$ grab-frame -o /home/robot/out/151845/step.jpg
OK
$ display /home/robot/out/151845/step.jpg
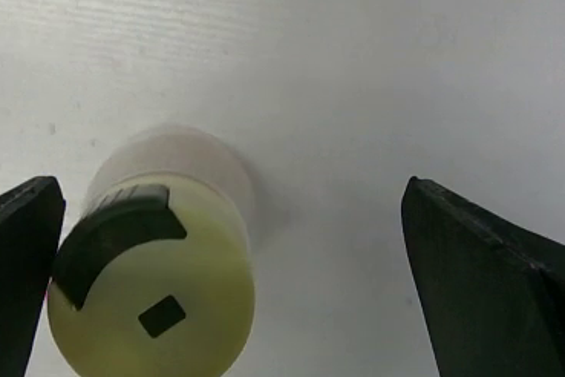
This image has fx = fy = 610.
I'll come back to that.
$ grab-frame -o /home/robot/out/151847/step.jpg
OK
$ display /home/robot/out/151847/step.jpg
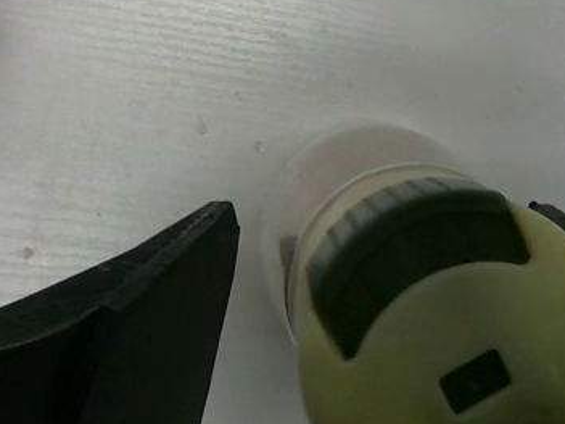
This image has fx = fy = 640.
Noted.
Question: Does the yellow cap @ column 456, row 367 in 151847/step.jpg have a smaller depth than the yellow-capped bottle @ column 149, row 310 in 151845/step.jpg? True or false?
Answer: true

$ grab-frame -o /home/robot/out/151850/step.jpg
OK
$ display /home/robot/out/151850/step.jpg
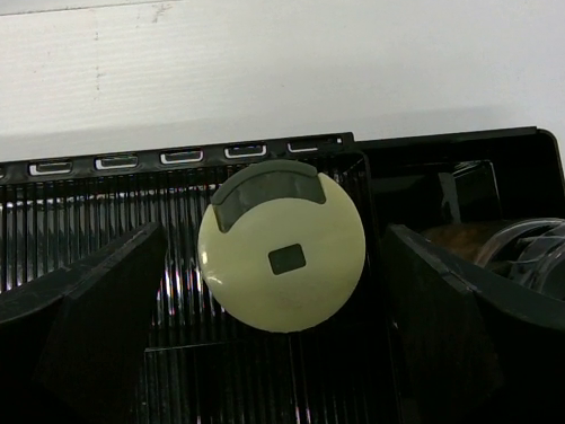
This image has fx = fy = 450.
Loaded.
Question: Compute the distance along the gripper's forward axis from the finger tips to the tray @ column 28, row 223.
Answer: 40 mm

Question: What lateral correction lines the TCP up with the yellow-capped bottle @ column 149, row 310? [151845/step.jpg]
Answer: left 17 mm

